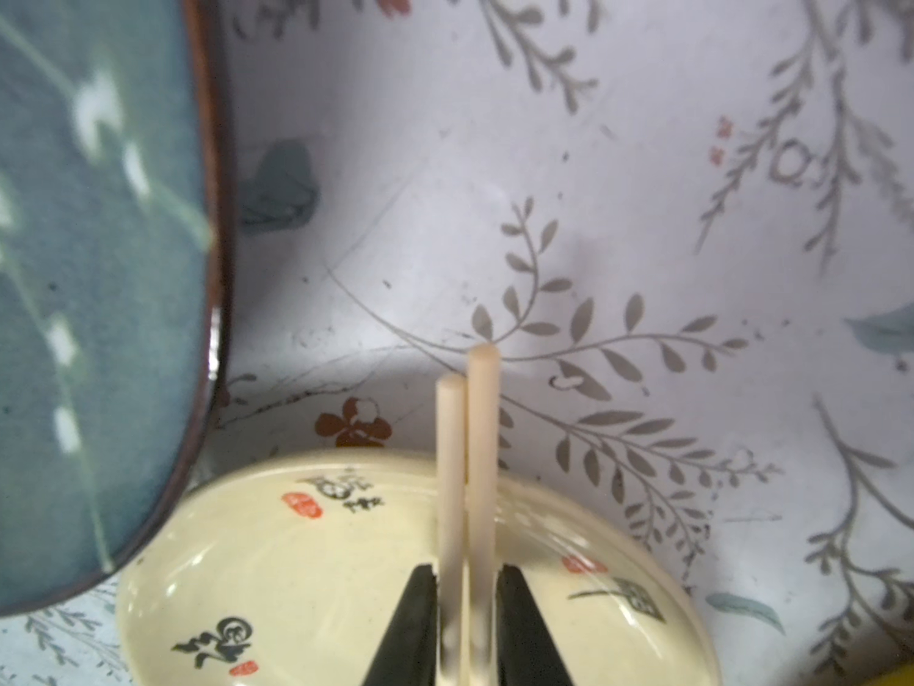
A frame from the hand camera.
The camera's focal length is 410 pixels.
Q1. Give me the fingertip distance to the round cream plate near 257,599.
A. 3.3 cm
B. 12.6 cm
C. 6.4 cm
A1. C

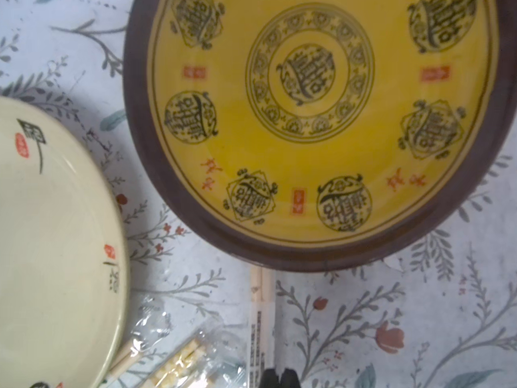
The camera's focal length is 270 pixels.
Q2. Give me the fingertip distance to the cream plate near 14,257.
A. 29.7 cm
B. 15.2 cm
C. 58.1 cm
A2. B

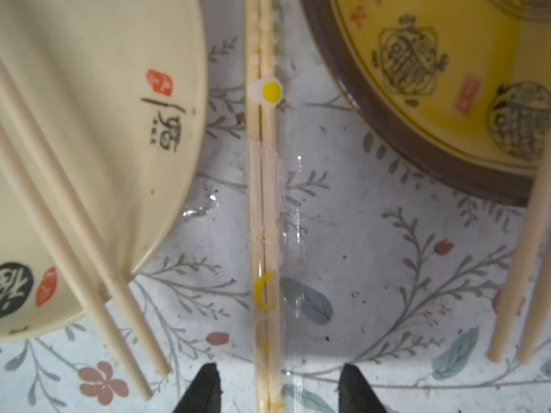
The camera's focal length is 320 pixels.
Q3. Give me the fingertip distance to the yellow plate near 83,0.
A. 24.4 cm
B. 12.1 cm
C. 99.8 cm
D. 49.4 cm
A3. B

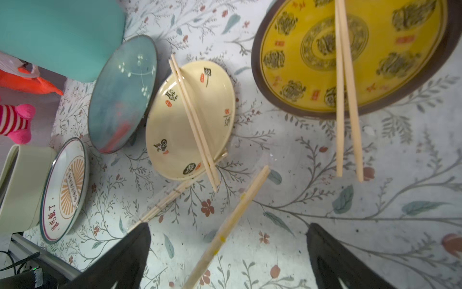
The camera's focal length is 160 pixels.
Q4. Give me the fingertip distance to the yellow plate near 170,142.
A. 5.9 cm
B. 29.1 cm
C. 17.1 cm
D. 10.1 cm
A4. C

